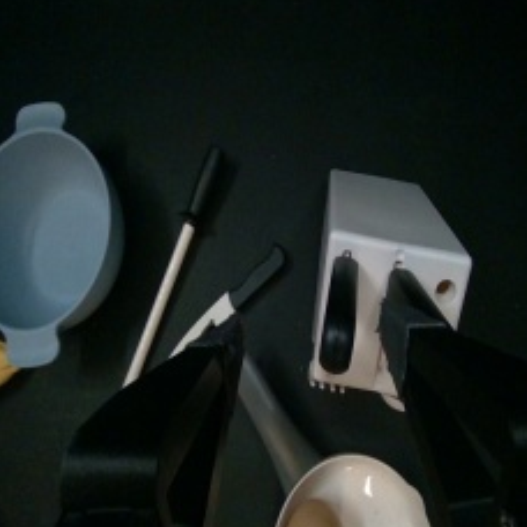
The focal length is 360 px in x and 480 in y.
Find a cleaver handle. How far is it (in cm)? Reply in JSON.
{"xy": [340, 313], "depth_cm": 14.0}
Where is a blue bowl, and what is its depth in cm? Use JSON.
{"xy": [49, 218], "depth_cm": 32.6}
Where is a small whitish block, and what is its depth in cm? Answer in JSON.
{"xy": [403, 260], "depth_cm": 17.6}
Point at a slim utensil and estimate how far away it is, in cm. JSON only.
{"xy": [172, 266], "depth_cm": 31.0}
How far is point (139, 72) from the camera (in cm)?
35.1
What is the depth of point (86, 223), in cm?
32.3
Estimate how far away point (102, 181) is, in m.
0.28
